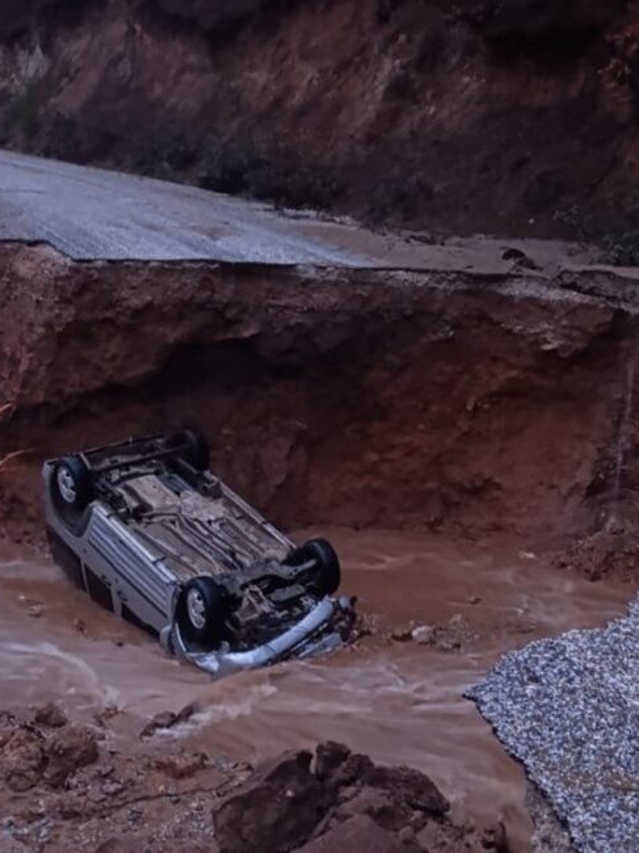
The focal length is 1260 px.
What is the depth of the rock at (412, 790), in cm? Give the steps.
Endpoints: (371, 766), (450, 807)
Actual size ≈ 35.7 cm
Size in the image = √((450 - 371)² + (807 - 766)²) = 89 px
Depth = focal length · actual size / size in the image = 1260 · 35.7 / 89 = 505.4 cm
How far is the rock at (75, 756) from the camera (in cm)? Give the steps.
Endpoints: (62, 727), (62, 785)
Actual size ≈ 27.4 cm
Size in the image = 785 - 727 = 58 px
Depth = focal length · actual size / size in the image = 1260 · 27.4 / 58 = 595.2 cm
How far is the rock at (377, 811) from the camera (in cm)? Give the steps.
Endpoints: (332, 813), (423, 821)
Actual size ≈ 34.0 cm
Size in the image = √((423 - 332)² + (821 - 813)²) = 91 px
Depth = focal length · actual size / size in the image = 1260 · 34.0 / 91 = 470.8 cm
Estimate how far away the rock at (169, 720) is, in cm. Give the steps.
Endpoints: (140, 732), (196, 708)
Actual size ≈ 31.9 cm
Size in the image = √((196 - 140)² + (732 - 708)²) = 61 px
Depth = focal length · actual size / size in the image = 1260 · 31.9 / 61 = 658.9 cm
